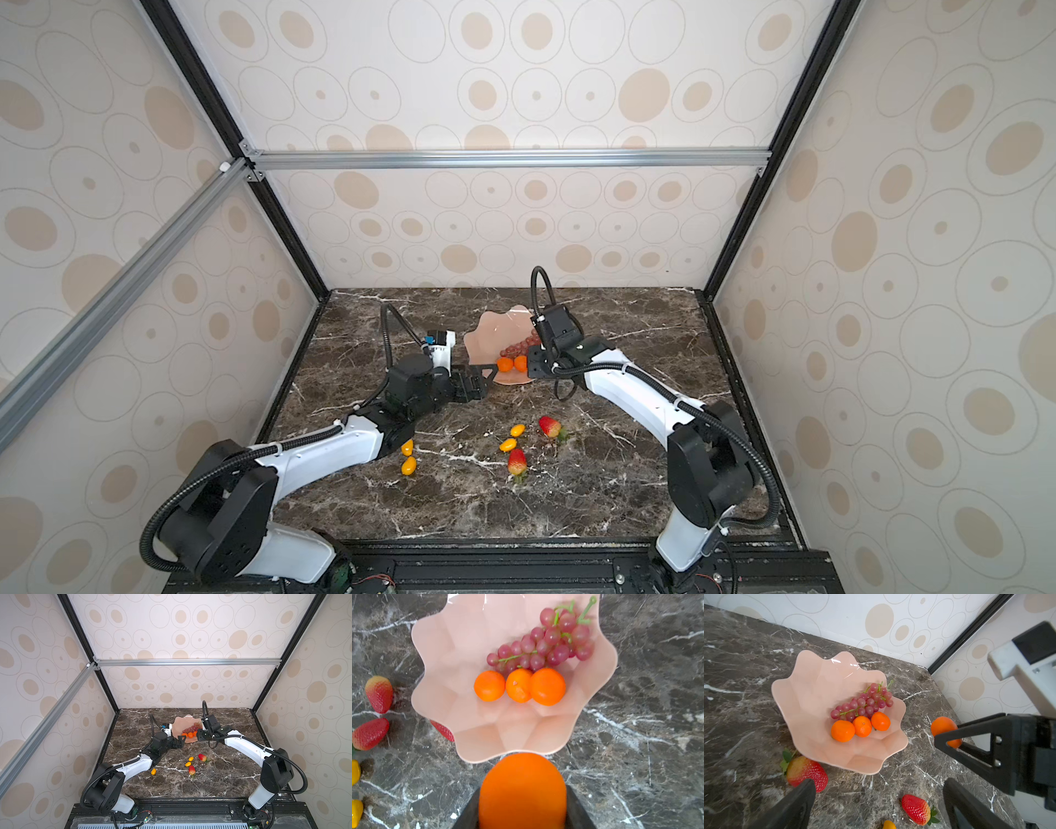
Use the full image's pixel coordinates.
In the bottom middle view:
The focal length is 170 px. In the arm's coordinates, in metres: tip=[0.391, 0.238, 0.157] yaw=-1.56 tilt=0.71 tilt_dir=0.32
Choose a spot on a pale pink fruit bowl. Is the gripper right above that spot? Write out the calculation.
Pale pink fruit bowl: at (486, 626)
Going straight down, the gripper lands at: (522, 795)
Error right in the image ~ -0.089 m
Error up in the image ~ 0.186 m
Image right, in the arm's axes = (cos(yaw), sin(yaw)) = (cos(-1.56), sin(-1.56)) = (0.011, -1.000)
Image up, in the arm's axes = (-sin(yaw), cos(yaw)) = (1.000, 0.011)
Move = error right * image right + error up * image up = -0.089 * (0.011, -1.000) + 0.186 * (1.000, 0.011) = (0.185, 0.091) m
Target = tip + move = (0.391, 0.238) + (0.185, 0.091) = (0.576, 0.329) m
Distance to move = sqrt(0.185**2 + 0.091**2) = 0.206 m
Lined up (within 0.02 m)? 0.206 >= 0.02, so no
